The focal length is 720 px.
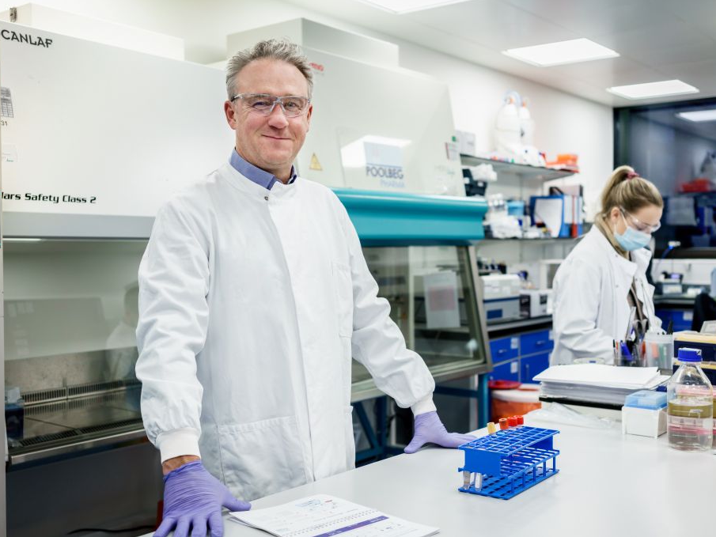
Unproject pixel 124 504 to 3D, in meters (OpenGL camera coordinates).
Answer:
(-0.95, -0.96, -2.93)

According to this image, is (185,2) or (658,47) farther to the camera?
(658,47)

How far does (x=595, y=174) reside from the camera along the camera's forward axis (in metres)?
6.52

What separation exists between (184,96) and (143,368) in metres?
1.33

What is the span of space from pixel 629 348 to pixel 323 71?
1592 millimetres

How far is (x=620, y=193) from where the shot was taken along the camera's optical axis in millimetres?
2850

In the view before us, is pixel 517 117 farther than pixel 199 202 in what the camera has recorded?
Yes

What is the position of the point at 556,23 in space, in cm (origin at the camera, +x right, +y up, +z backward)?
(114, 141, -411)

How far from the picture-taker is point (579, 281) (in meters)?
2.73

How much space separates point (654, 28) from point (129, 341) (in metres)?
3.45

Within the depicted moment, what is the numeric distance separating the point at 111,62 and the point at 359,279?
110 centimetres

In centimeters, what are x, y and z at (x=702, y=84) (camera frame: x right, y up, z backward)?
(277, 148, -573)

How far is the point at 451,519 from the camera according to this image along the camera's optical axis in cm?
119

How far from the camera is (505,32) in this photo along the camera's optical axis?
14.1 feet

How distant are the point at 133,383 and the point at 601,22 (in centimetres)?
322

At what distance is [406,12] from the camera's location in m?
3.92

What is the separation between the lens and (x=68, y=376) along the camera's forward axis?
2492 mm

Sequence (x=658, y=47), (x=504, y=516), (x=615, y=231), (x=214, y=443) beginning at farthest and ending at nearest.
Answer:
(x=658, y=47), (x=615, y=231), (x=214, y=443), (x=504, y=516)

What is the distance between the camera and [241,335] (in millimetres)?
1608

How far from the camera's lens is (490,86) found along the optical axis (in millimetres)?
5232

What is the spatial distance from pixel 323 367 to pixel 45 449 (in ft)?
3.00

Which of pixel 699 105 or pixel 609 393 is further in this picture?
pixel 699 105

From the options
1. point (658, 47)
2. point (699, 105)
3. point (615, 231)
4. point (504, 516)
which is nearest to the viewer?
point (504, 516)
